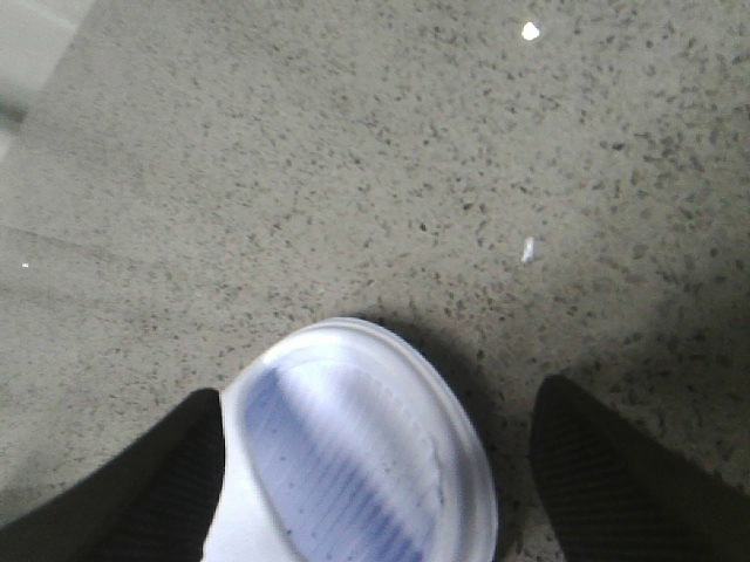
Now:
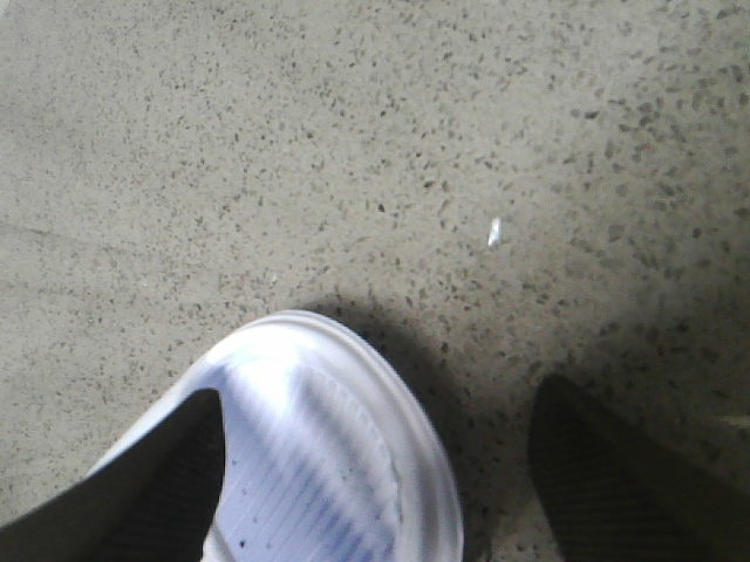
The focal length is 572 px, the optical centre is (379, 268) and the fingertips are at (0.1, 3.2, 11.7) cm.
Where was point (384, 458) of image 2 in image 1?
[426, 449]
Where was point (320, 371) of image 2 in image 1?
[366, 372]
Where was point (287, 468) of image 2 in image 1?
[333, 462]
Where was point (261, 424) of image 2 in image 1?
[310, 421]
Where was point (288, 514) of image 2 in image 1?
[333, 505]
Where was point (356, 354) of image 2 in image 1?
[401, 355]
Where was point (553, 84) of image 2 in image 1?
[584, 119]
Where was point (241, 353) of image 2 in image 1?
[291, 356]
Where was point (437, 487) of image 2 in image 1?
[475, 477]
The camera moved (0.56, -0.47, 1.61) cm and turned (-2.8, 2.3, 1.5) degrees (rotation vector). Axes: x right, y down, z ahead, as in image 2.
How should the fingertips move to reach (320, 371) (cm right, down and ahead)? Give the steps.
Match in image 1: (366, 372)
Lens distortion: small
With the camera's turn undone = (366, 372) rotated by (2.8, -2.3, -1.5) degrees = (346, 344)
Disparity in y = 344 - 371 = -27 px
Pixels from centre = 344 - 268 = 76 px
Depth = (focal length * move down - pixels from centre * move ahead) / disparity = (572 * (-0.47) - 76 * 1.61) / (-27) = (-268.84 - 122.36) / (-27) = -391.2 / (-27) = 14.5 cm
Right of the camera = (x - centre x) * depth / focal length = (320 - 379) * 14.5 / 572 = -1.5 cm
Down from the camera = (y - centre y) * depth / focal length = (371 - 268) * 14.5 / 572 = 2.6 cm
From the fingertips = (right, down, depth) - fingertips = (-1.5, 2.6, 14.5) - (0.1, 3.2, 11.7) = (-1.6, -0.6, 2.8) cm
Between the fingers? no
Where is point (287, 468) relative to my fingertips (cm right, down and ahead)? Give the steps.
Match in image 1: (333, 462)
Lens distortion: small
With the camera's turn undone = (333, 462) rotated by (2.8, -2.3, -1.5) degrees = (315, 433)
Disparity in y = 433 - 468 = -35 px
Pixels from centre = 433 - 268 = 165 px
Depth = (focal length * move down - pixels from centre * move ahead) / disparity = (572 * (-0.47) - 165 * 1.61) / (-35) = (-268.84 - 265.65) / (-35) = -534.49 / (-35) = 15.3 cm
Right of the camera = (x - centre x) * depth / focal length = (287 - 379) * 15.3 / 572 = -2.5 cm
Down from the camera = (y - centre y) * depth / focal length = (468 - 268) * 15.3 / 572 = 5.3 cm
From the fingertips = (right, down, depth) - fingertips = (-2.5, 5.3, 15.3) - (0.1, 3.2, 11.7) = (-2.6, 2.1, 3.6) cm
Between the fingers? no
